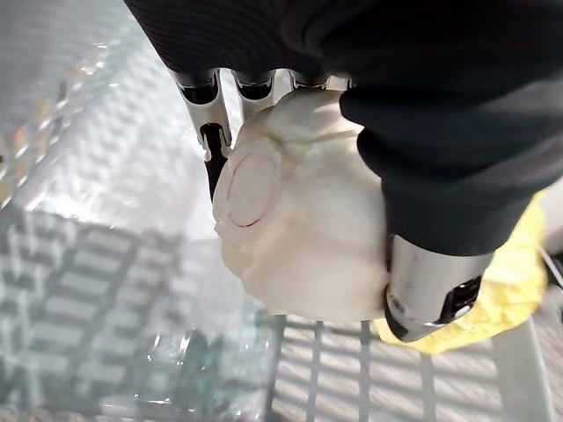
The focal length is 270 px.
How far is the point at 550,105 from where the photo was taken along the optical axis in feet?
0.138

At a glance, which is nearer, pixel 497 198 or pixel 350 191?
pixel 497 198

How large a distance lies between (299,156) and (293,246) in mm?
30

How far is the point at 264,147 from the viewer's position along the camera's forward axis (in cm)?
9.6

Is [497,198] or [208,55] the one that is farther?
[208,55]

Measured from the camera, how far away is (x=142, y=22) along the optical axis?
7.1cm

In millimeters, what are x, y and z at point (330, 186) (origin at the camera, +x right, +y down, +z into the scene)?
(13, -10, 81)

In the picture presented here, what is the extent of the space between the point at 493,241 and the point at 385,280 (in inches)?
1.25

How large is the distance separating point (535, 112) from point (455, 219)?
0.026 meters

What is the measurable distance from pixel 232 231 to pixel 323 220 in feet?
0.133

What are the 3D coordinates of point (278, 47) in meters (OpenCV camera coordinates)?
(-0.003, -0.047, 0.073)

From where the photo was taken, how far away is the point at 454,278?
71 mm

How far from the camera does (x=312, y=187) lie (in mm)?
82

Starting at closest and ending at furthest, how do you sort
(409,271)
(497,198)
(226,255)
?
(497,198) < (409,271) < (226,255)

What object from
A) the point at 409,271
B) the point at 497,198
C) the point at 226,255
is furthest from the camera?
the point at 226,255

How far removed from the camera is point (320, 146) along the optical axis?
0.283ft

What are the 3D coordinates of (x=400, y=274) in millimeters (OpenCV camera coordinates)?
(33, 16, 78)

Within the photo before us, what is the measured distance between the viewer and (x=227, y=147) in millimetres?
148

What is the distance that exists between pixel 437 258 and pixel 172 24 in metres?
0.091

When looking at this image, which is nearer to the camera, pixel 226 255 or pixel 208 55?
pixel 208 55

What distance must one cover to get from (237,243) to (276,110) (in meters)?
0.053

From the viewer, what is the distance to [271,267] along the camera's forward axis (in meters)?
0.093

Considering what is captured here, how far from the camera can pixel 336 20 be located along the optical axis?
0.047 metres
